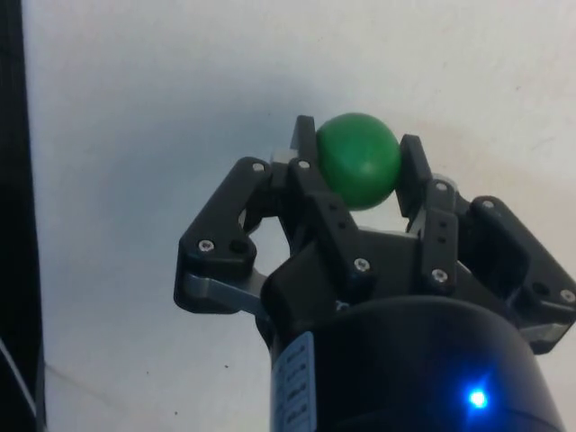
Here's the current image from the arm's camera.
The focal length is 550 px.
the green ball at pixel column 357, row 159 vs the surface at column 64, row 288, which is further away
surface at column 64, row 288

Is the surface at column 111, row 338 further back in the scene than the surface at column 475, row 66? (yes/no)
Yes

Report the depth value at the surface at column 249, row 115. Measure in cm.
33.1

